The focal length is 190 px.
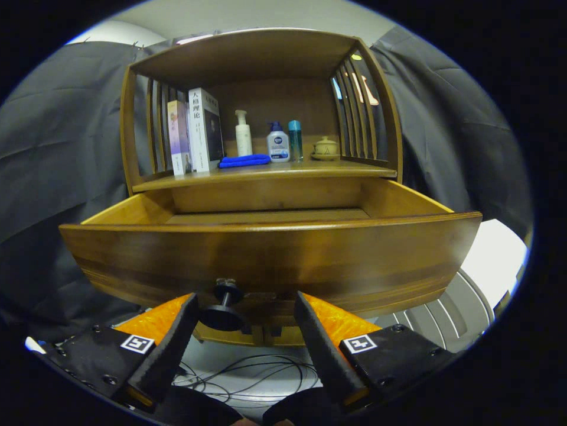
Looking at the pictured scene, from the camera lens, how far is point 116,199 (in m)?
0.645

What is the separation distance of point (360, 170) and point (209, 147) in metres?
0.365

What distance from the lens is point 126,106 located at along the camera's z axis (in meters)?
0.249

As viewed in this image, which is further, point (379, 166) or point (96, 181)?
point (96, 181)

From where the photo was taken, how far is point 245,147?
0.527 meters

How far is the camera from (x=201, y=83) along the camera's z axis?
475mm

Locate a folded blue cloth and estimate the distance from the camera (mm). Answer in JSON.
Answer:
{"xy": [244, 161], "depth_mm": 482}

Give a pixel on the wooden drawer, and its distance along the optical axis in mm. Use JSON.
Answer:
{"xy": [270, 254], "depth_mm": 135}

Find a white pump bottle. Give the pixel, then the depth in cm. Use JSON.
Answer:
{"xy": [243, 134], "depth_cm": 51.3}

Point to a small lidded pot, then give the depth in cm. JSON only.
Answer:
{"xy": [325, 148], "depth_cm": 53.3}

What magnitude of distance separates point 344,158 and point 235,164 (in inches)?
13.58

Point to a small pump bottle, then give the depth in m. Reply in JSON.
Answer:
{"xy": [277, 144], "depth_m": 0.520}

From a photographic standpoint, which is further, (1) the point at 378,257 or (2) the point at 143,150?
(2) the point at 143,150

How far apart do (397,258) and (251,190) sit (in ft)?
1.198

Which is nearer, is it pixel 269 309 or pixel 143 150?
pixel 269 309

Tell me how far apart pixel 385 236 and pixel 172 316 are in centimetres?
15.8

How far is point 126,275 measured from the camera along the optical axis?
150 mm

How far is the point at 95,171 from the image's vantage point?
1.753 ft

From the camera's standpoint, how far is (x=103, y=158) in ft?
1.853

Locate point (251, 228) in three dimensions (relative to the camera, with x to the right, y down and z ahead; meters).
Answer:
(-0.022, 0.012, 0.129)

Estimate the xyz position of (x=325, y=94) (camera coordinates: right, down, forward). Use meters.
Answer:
(0.170, -0.471, 0.549)

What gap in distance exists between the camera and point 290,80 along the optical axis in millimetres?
530
